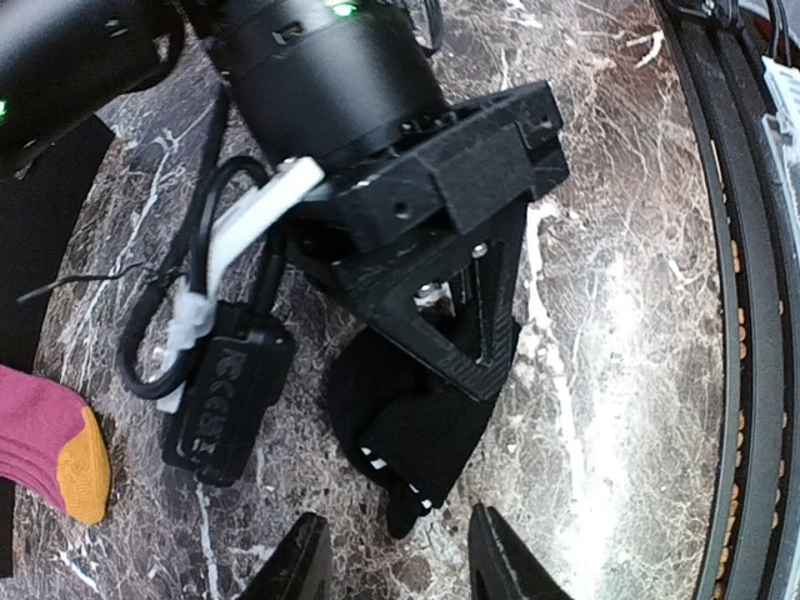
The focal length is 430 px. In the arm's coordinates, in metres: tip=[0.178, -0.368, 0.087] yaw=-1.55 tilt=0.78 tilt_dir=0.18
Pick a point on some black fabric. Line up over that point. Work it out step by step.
Black fabric: pixel (390, 406)
Going straight down, the gripper lands at: (423, 501)
Error right in the picture ≈ -0.012 m
Error up in the picture ≈ 0.037 m
Picture right, in the arm's axes = (cos(yaw), sin(yaw)) = (cos(-1.55), sin(-1.55)) = (0.021, -1.000)
Picture up, in the arm's axes = (-sin(yaw), cos(yaw)) = (1.000, 0.021)
Move = error right * picture right + error up * picture up = -0.012 * (0.021, -1.000) + 0.037 * (1.000, 0.021) = (0.037, 0.013) m
Goal = tip + move = (0.178, -0.368) + (0.037, 0.013) = (0.215, -0.355) m
Length of the move = sqrt(0.037^2 + 0.013^2) = 0.039 m
Lined up before moving (within 0.02 m)? 0.039 >= 0.02, so no
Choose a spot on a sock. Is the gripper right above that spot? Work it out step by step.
Sock: pixel (54, 455)
Going straight down, the gripper lands at: (423, 501)
Error right in the picture ≈ -0.214 m
Error up in the picture ≈ 0.001 m
Picture right, in the arm's axes = (cos(yaw), sin(yaw)) = (cos(-1.55), sin(-1.55)) = (0.021, -1.000)
Picture up, in the arm's axes = (-sin(yaw), cos(yaw)) = (1.000, 0.021)
Move = error right * picture right + error up * picture up = -0.214 * (0.021, -1.000) + 0.001 * (1.000, 0.021) = (-0.003, 0.214) m
Goal = tip + move = (0.178, -0.368) + (-0.003, 0.214) = (0.175, -0.154) m
Length of the move = sqrt((-0.003)^2 + 0.214^2) = 0.214 m
Lined up (within 0.02 m)? 0.214 >= 0.02, so no
